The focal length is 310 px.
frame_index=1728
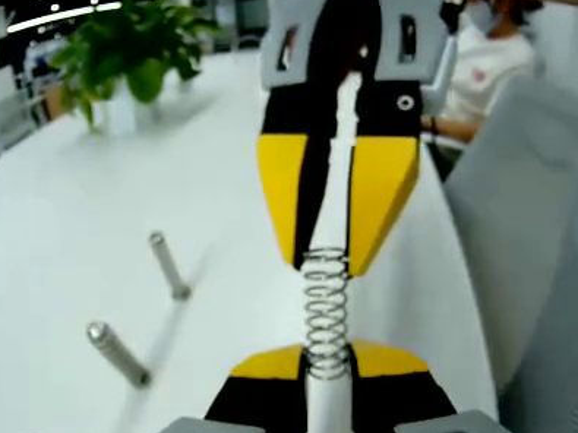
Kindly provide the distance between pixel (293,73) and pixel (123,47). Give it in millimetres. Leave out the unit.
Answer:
506
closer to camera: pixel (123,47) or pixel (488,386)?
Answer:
pixel (488,386)
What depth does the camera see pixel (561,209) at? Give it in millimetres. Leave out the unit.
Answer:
165
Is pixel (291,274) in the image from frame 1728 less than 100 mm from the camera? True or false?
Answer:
False.
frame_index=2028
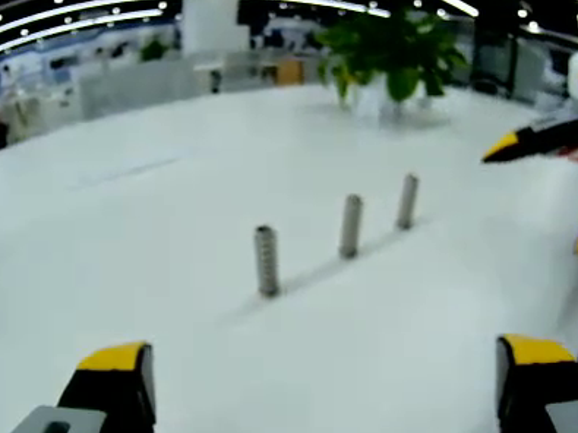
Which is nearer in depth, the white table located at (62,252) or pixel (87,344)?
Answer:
pixel (87,344)
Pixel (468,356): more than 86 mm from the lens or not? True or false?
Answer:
True.
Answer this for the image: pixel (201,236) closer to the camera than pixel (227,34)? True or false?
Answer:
True.
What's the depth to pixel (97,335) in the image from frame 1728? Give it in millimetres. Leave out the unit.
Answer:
137
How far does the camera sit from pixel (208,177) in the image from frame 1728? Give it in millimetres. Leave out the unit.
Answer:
379
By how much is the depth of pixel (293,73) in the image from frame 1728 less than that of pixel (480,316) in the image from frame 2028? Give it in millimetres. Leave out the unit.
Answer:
82
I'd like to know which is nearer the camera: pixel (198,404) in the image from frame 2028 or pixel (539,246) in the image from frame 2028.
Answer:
pixel (198,404) in the image from frame 2028
